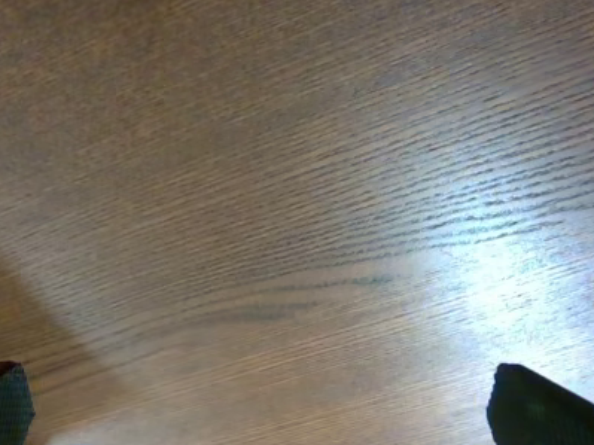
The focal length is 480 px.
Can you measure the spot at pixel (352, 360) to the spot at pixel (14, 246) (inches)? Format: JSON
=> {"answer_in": 6.6}
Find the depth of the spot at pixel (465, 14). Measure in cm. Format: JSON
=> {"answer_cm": 17.1}
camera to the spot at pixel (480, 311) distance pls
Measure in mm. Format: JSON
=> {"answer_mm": 238}
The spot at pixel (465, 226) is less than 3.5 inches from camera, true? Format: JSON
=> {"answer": false}
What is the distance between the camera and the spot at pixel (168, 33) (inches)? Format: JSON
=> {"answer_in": 6.4}
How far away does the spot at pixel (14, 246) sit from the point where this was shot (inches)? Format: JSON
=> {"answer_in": 7.8}
